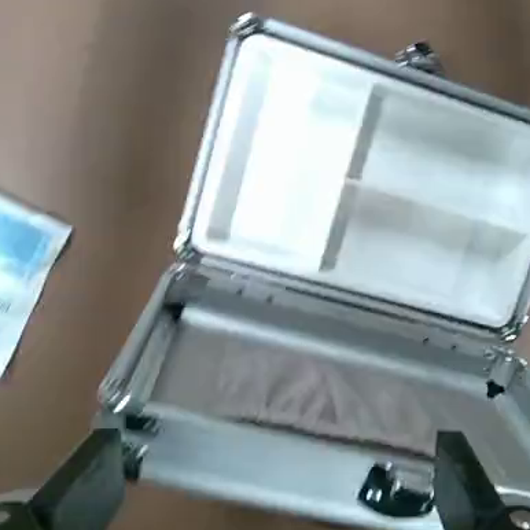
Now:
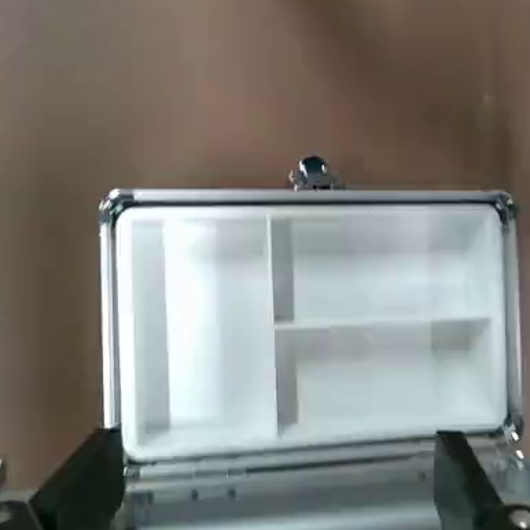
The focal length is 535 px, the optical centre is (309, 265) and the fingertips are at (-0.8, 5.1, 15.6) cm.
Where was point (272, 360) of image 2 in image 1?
[333, 208]
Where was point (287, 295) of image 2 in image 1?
[361, 158]
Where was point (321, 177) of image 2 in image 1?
[425, 63]
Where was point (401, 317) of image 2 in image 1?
[451, 208]
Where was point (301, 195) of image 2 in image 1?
[404, 71]
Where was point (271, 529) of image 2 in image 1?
[294, 335]
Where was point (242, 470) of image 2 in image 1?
[283, 285]
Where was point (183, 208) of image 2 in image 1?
[303, 49]
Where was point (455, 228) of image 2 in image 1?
[524, 148]
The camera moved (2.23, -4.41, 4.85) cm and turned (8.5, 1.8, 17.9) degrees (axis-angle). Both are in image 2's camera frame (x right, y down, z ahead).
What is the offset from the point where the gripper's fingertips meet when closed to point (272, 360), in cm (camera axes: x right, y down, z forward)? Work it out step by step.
Same point in image 1: (333, 208)
Lens distortion: small
Without the rotation = (333, 208) rotated by (-8.5, -1.8, -17.9) degrees = (310, 284)
Shift in y = 284 − 360 = -76 px
Pixels from centre = 284 − 265 = 19 px
Depth = (focal length × move down − pixels from centre × move ahead) ÷ shift = (535 × (-4.41) − 19 × 4.85) ÷ (-76) = (-2359.35 − 92.15) ÷ (-76) = -2451.5 ÷ (-76) = 32.3 cm
Right of the camera = (x − centre x) × depth ÷ focal length = (272 − 309) × 32.3 ÷ 535 = -2.2 cm
Down from the camera = (y − centre y) × depth ÷ focal length = (360 − 265) × 32.3 ÷ 535 = 5.7 cm
Offset = (right, down, depth) − fingertips = (-2.2, 5.7, 32.3) − (-0.8, 5.1, 15.6) = (-1.4, 0.6, 16.7) cm
Would the fingertips close on that exact spot? no
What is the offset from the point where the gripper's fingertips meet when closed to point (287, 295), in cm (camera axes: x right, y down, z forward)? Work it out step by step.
Same point in image 1: (361, 158)
Lens distortion: small
Without the rotation = (361, 158) rotated by (-8.5, -1.8, -17.9) degrees = (321, 230)
Shift in y = 230 − 295 = -65 px
Pixels from centre = 230 − 265 = -35 px
Depth = (focal length × move down − pixels from centre × move ahead) ÷ shift = (535 × (-4.41) − (-35) × 4.85) ÷ (-65) = (-2359.35 − (-169.75)) ÷ (-65) = -2189.6 ÷ (-65) = 33.7 cm
Right of the camera = (x − centre x) × depth ÷ focal length = (287 − 309) × 33.7 ÷ 535 = -1.4 cm
Down from the camera = (y − centre y) × depth ÷ focal length = (295 − 265) × 33.7 ÷ 535 = 1.9 cm
Offset = (right, down, depth) − fingertips = (-1.4, 1.9, 33.7) − (-0.8, 5.1, 15.6) = (-0.6, -3.2, 18.1) cm
Would the fingertips close on that exact spot? no
